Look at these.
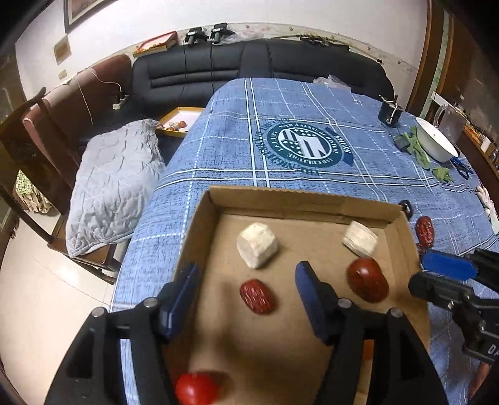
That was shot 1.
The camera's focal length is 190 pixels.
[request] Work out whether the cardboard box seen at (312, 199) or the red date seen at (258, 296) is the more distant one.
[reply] The cardboard box is deeper.
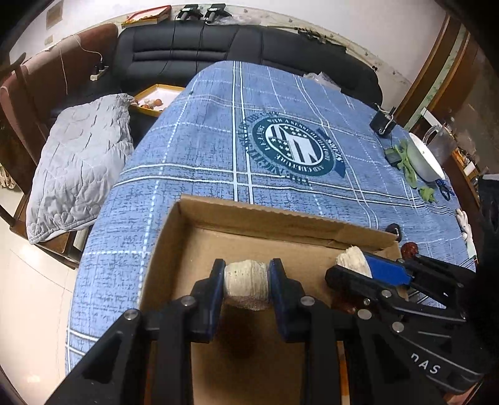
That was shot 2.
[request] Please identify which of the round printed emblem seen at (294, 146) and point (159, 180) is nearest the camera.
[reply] Point (159, 180) is closer to the camera.
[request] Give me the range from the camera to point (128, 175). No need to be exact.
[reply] Roughly 16 centimeters from the viewpoint.
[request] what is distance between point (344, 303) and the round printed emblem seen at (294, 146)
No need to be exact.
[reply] Roughly 19 centimeters in a straight line.
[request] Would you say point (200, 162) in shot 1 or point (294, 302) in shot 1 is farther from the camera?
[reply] Point (200, 162) in shot 1.
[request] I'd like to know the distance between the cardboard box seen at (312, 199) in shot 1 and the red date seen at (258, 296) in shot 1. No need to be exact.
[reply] 9 centimeters or so.
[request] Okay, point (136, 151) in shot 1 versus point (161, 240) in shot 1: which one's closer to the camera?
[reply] point (161, 240) in shot 1
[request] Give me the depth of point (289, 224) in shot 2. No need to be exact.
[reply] 14 centimeters, roughly.
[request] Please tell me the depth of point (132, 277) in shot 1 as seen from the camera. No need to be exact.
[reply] The camera is 15 centimeters from point (132, 277) in shot 1.
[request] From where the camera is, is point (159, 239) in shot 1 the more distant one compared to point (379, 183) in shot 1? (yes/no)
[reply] no
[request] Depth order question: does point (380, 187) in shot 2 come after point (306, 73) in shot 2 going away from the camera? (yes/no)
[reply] no
